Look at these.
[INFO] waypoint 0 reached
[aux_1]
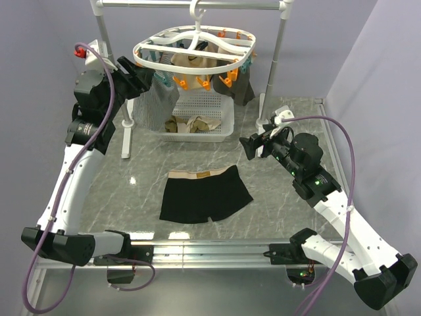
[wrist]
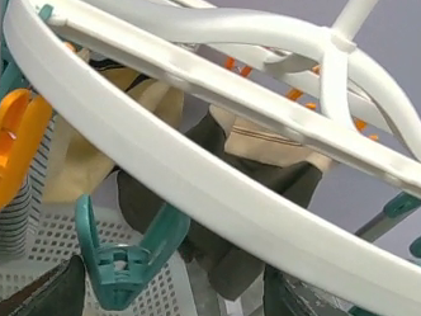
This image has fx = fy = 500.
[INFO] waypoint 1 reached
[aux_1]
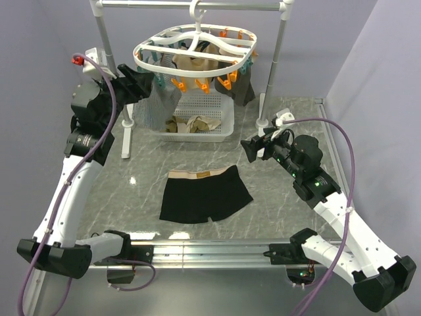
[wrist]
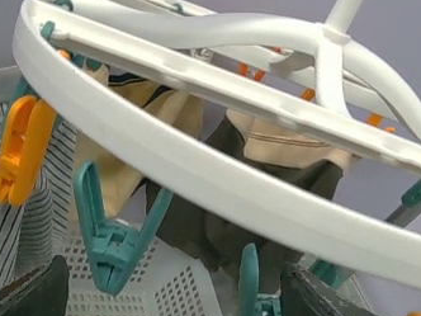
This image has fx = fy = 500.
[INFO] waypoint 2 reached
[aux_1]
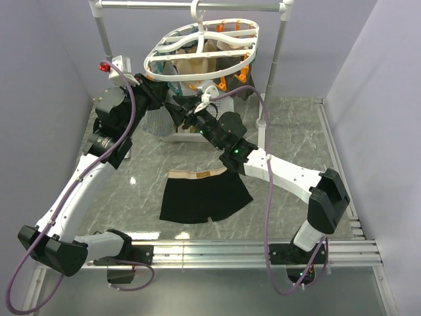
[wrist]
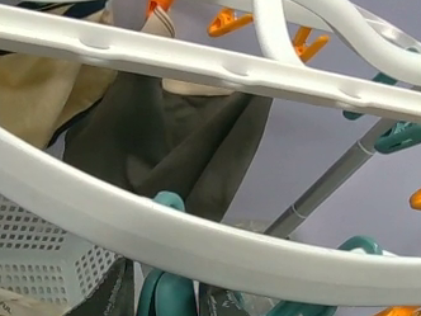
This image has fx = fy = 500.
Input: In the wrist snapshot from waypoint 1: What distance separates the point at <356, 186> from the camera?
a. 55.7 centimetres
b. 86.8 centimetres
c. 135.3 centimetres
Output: b.
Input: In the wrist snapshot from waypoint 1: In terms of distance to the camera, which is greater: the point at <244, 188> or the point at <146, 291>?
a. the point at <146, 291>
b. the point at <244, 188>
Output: a.
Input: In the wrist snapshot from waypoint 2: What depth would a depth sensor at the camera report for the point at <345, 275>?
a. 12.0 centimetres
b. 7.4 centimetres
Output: a.
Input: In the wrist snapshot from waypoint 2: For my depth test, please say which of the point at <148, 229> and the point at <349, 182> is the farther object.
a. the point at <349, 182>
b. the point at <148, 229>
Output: a.
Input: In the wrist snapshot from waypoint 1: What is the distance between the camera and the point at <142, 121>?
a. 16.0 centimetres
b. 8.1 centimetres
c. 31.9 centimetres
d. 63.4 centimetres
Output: a.
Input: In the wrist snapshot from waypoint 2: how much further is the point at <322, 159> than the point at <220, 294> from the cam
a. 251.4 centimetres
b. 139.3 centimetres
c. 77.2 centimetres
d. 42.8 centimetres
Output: c.
